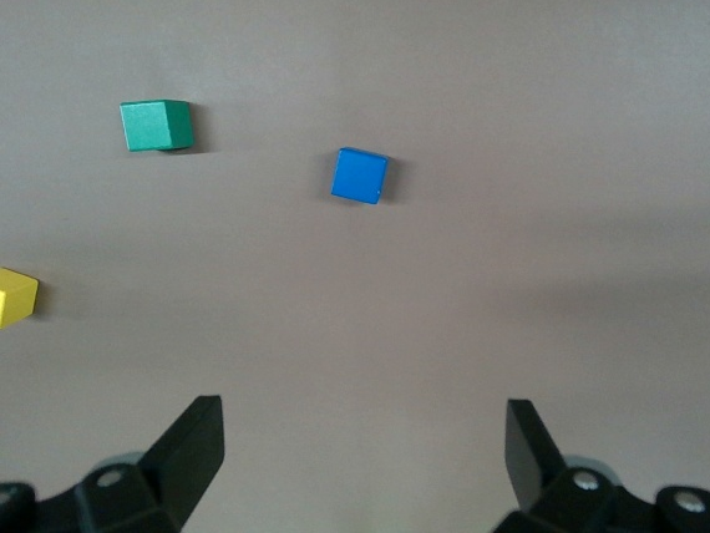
How big a vertical shift, in the gripper's own frame, aims the gripper at the blue block near (x=361, y=171)? Answer in a sentence. Answer: Viewed through the wrist-mounted camera, the blue block near (x=361, y=171) is displaced vertically from the gripper's boresight by 8.7 cm up.
Compute the left/right, up/down and forward/back components of the move to the green cube, in the hand frame. Answer in a sentence. Answer: Reaching the green cube means the fingers travel 24.1 cm to the left, 13.5 cm up and 35.4 cm forward.
Quick check: fingertips to the blue block near (x=361, y=171), along the approach axis, how far? Answer in a sentence. Answer: Only counting the approach direction, the blue block near (x=361, y=171) is forward of the fingertip plane by 34.6 cm.
how much left or right till im lined up with the blue block near (x=361, y=171)
Answer in a sentence. Answer: The TCP must translate sideways to align with the blue block near (x=361, y=171), by 2.7 cm to the left.
